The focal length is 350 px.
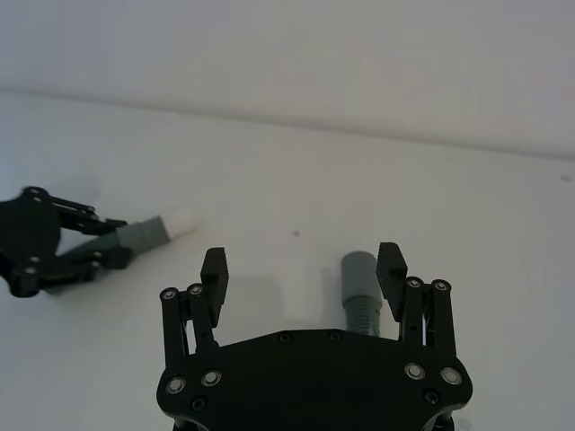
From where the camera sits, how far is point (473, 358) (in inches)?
9.53

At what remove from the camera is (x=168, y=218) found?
13.54 inches

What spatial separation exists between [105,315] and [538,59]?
473 mm

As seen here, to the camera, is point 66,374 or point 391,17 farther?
point 391,17

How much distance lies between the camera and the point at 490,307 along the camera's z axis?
0.27 meters

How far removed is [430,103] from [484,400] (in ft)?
1.04

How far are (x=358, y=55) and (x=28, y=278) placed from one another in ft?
1.23

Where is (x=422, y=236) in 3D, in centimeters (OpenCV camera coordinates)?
(12.2, 1.9, 32.3)

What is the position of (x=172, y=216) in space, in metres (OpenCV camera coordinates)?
(-0.114, 0.001, 0.346)

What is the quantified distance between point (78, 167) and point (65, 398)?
277 mm

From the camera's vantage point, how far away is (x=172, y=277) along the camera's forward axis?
305mm

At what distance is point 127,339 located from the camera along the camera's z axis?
269 mm

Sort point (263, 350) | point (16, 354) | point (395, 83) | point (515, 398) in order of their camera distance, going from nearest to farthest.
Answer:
point (263, 350), point (515, 398), point (16, 354), point (395, 83)

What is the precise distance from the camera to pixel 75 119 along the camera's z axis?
0.49 meters

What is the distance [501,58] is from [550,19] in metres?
0.05

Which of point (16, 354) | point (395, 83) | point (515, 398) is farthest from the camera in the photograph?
point (395, 83)

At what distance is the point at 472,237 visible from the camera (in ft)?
1.05

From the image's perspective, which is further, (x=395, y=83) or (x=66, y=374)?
(x=395, y=83)

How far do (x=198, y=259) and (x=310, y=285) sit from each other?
104 mm

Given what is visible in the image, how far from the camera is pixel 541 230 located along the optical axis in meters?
0.32

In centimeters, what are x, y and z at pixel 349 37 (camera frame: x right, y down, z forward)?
(6.6, -19.7, 38.7)

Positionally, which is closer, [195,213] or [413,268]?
[413,268]

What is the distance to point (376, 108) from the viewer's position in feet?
1.43
